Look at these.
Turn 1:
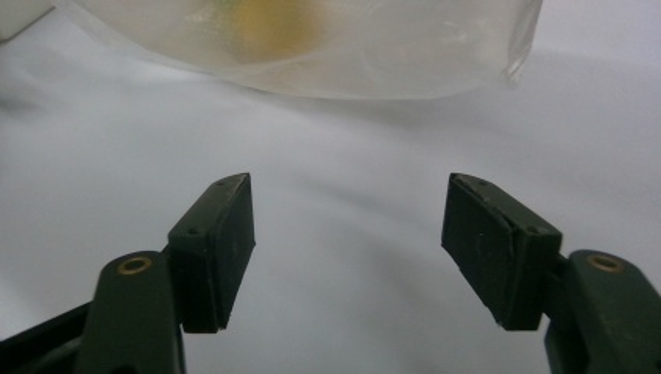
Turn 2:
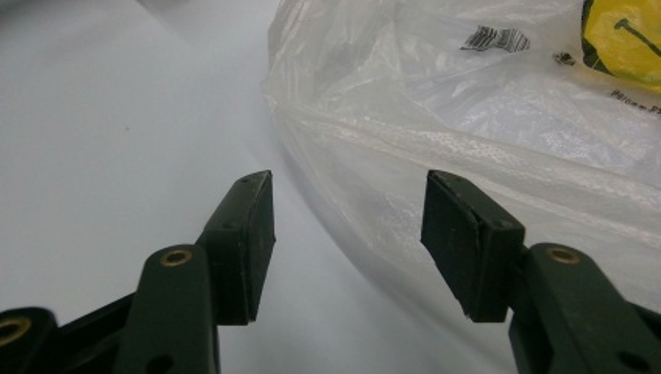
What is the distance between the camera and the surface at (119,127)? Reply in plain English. The picture puts the surface at (119,127) at a depth of 21.0 cm.
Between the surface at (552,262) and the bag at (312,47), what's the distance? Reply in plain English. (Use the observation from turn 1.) The Euclidean distance from the surface at (552,262) to the bag at (312,47) measures 19.1 cm.
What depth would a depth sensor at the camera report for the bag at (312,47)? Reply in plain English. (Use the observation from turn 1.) Measured from the camera, the bag at (312,47) is 21.9 cm away.
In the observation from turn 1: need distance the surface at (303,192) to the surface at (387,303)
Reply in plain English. In the real scene, the surface at (303,192) and the surface at (387,303) are separated by 6.5 cm, point to point.
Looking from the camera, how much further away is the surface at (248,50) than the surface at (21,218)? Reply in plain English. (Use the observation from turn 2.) The additional distance from the camera to the surface at (248,50), beyond the surface at (21,218), is 4.6 cm.
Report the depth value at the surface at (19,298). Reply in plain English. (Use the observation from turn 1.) The range from the camera to the surface at (19,298) is 16.0 cm.
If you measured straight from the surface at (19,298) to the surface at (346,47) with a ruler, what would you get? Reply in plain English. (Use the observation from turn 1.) The 3D distance between the surface at (19,298) and the surface at (346,47) comes to 22.0 cm.
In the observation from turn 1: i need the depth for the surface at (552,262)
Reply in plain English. The range from the camera to the surface at (552,262) is 7.2 cm.
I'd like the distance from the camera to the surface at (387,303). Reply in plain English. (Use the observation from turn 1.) From the lens, the surface at (387,303) is about 13.0 cm away.
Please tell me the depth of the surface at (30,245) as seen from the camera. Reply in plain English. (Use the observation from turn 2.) The surface at (30,245) sits 17.5 cm from the camera.
